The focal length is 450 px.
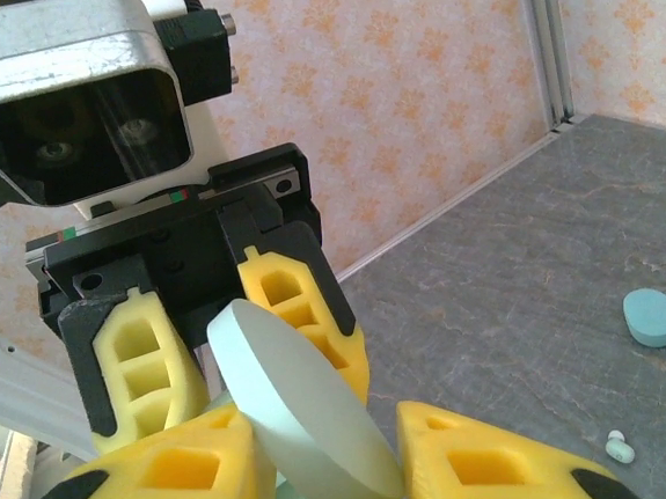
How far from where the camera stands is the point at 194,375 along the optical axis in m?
0.127

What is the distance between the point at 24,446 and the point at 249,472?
0.818 m

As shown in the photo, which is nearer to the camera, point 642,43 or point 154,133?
point 154,133

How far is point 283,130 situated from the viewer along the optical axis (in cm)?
68.2

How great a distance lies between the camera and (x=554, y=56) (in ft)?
2.478

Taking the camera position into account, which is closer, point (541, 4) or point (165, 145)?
point (165, 145)

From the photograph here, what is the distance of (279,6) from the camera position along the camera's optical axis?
23.83 inches

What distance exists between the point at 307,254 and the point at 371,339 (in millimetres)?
496

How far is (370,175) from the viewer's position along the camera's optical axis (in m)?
0.768

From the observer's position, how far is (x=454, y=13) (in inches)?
27.23

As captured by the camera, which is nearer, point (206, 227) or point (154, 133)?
point (154, 133)

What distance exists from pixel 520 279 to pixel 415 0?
0.432 meters

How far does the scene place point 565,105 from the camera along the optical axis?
2.647ft

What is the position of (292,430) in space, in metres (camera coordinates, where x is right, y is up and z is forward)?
(-0.007, -0.030, 0.076)

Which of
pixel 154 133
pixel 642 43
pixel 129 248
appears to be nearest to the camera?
pixel 154 133

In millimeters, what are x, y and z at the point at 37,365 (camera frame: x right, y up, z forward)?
(-258, -101, 394)

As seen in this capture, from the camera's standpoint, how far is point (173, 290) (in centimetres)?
15.7

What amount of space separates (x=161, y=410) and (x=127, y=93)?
7.8cm

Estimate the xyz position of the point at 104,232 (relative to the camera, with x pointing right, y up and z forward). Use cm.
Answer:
(-7.0, 0.5, 13.9)

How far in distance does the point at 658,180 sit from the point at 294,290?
2.093 feet

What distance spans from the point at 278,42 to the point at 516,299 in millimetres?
465

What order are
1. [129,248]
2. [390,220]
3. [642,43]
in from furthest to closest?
1. [390,220]
2. [642,43]
3. [129,248]

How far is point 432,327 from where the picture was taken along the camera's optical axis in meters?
0.580
